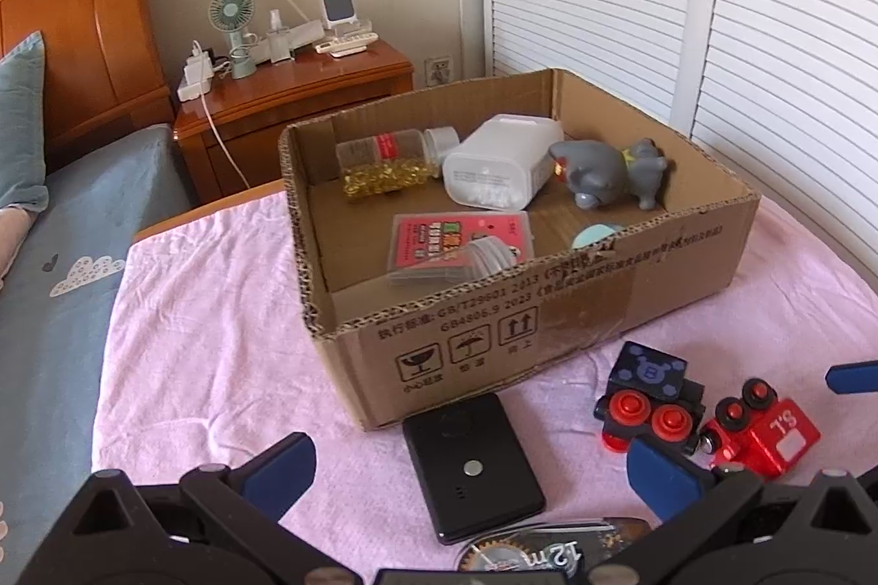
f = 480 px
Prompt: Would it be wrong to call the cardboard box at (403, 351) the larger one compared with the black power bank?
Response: no

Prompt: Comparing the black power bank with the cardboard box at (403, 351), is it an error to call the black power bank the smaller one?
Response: no

